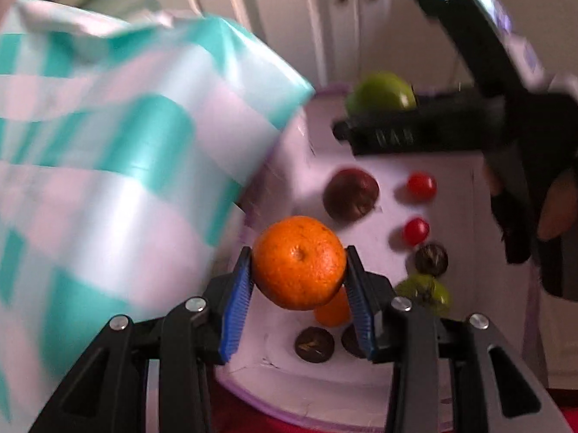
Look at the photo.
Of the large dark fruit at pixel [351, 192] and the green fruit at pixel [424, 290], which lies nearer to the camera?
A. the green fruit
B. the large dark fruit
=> A.
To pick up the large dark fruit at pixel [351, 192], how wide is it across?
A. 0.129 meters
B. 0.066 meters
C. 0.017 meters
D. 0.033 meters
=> B.
